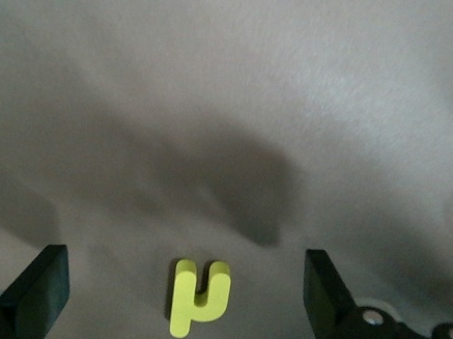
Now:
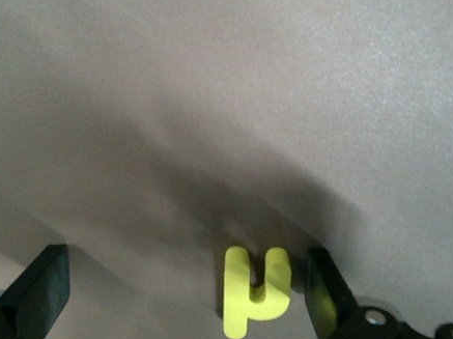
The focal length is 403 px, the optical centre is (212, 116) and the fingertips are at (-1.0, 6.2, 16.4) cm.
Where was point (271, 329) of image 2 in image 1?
[209, 329]
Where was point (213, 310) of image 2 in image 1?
[162, 310]
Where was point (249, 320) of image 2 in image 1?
[192, 321]
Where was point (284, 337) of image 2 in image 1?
[219, 337]
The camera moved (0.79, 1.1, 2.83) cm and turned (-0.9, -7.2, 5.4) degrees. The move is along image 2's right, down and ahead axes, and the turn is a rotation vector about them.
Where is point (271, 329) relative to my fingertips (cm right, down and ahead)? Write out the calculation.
Match in image 1: (209, 329)
Lens distortion: small, but there's too little parallax to triangulate reliably
Depth ≈ 15.0 cm
Right of the camera = (x − centre x) × depth / focal length = (271 − 212) × 15.0 / 403 = 2.2 cm
Down from the camera = (y − centre y) × depth / focal length = (329 − 116) × 15.0 / 403 = 7.9 cm
Offset = (right, down, depth) − fingertips = (2.2, 7.9, 15.0) − (-1.0, 6.2, 16.4) = (3.2, 1.7, -1.4) cm
Between the fingers? maybe
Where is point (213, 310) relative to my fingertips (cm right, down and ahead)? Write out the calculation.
Match in image 1: (162, 310)
Lens distortion: small
Corrected for the turn = (162, 310) rotated by (0.9, 7.2, -5.4) degrees = (231, 303)
Shift in x = 231 − 213 = 18 px
Pixels from centre = 231 − 212 = 19 px
Depth = (focal length × move right − pixels from centre × move ahead) / shift = (403 × 0.79 − 19 × 2.83) / 18 = (318.37 − 53.77) / 18 = 264.6 / 18 = 14.7 cm
Right of the camera = (x − centre x) × depth / focal length = (213 − 212) × 14.7 / 403 = 0.0 cm
Down from the camera = (y − centre y) × depth / focal length = (310 − 116) × 14.7 / 403 = 7.1 cm
Offset = (right, down, depth) − fingertips = (0.0, 7.1, 14.7) − (-1.0, 6.2, 16.4) = (1.0, 0.9, -1.7) cm
Between the fingers? yes
